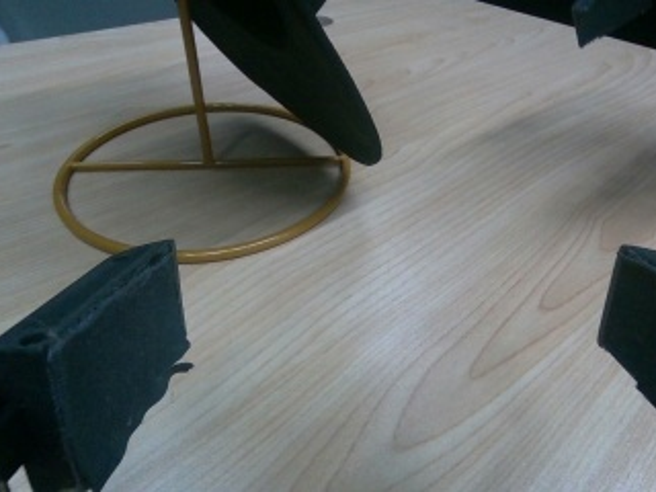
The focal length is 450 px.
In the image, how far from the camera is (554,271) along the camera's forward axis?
0.645 ft

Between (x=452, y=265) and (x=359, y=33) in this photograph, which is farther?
(x=359, y=33)

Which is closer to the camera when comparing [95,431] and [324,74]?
[95,431]

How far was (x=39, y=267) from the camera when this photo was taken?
0.194 meters

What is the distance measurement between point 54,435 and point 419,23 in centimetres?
53.3

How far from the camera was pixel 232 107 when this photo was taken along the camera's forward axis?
12.21 inches

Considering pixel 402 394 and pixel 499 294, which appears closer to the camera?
pixel 402 394

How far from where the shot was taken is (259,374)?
0.156 m

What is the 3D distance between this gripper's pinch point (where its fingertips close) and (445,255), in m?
0.100

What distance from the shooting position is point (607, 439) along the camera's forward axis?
0.452 ft

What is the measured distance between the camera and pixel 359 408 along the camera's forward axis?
0.480 feet

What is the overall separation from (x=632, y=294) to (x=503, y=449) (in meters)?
0.080

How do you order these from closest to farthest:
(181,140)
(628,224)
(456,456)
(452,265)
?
1. (456,456)
2. (452,265)
3. (628,224)
4. (181,140)

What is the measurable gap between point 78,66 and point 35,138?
126 mm

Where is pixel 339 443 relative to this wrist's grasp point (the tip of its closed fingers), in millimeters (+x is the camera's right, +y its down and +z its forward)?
(-12, 55, 25)

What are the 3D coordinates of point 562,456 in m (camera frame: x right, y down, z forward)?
(0.073, 0.065, 0.134)

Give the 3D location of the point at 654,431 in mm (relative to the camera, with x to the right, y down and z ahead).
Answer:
(107, 61, 140)

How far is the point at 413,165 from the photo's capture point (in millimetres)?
265

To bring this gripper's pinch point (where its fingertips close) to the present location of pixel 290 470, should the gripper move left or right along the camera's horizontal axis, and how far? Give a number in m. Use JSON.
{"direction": "left", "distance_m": 0.027}

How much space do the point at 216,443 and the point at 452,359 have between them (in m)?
0.085

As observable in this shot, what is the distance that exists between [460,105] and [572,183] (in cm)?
11.4

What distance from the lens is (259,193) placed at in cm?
23.7

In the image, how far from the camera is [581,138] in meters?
0.296

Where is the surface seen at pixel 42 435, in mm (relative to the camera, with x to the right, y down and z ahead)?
(-39, 26, 63)

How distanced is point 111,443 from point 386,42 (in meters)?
0.448

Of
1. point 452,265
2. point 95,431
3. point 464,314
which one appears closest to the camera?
point 95,431

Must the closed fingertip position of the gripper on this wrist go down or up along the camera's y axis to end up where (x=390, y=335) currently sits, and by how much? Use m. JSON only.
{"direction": "down", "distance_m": 0.028}
